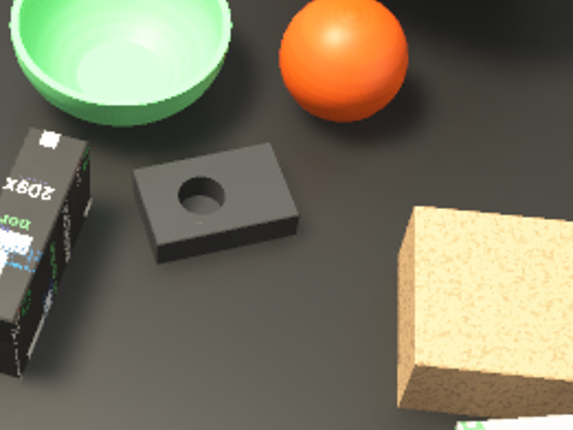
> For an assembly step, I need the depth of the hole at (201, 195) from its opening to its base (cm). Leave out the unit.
1.4
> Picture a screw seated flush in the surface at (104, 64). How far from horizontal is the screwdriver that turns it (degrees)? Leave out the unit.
90
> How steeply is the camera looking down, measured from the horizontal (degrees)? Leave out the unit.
54
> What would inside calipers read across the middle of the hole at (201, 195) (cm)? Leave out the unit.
2.0
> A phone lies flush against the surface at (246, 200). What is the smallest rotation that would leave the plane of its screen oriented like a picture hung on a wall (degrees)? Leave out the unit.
90
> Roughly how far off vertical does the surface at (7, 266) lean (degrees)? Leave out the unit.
90
